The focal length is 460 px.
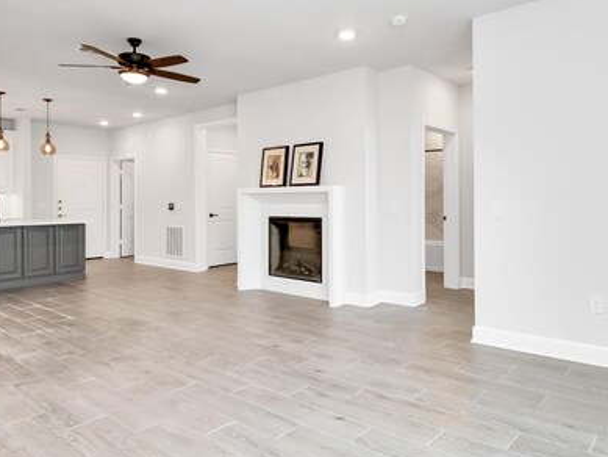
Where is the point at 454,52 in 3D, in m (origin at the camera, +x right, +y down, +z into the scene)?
(1.59, -1.87, 4.78)

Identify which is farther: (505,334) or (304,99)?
(304,99)

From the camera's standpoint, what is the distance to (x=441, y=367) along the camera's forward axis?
135 inches

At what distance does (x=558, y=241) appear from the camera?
355 centimetres

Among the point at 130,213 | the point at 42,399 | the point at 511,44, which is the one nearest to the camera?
the point at 42,399

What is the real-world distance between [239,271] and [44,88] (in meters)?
3.65

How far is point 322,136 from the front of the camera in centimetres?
566

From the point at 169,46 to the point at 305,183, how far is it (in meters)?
2.23

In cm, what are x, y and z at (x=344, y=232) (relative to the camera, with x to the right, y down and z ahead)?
(49, 3, 552)

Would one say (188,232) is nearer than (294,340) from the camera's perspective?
No

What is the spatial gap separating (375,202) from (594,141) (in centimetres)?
253

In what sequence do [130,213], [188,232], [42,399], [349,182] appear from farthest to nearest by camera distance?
[130,213] → [188,232] → [349,182] → [42,399]

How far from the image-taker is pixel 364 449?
2.33m

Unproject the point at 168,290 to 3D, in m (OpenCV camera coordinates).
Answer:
(-1.84, 0.82, 6.37)

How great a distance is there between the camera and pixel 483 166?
3882 mm

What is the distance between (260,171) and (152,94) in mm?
1989

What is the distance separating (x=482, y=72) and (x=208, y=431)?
3389 millimetres

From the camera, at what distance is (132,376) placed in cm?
328

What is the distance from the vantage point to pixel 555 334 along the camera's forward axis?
3.60m

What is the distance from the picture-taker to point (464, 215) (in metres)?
6.32

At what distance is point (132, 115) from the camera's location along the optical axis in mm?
8170

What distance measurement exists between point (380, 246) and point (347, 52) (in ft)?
7.40

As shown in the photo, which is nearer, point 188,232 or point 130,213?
point 188,232
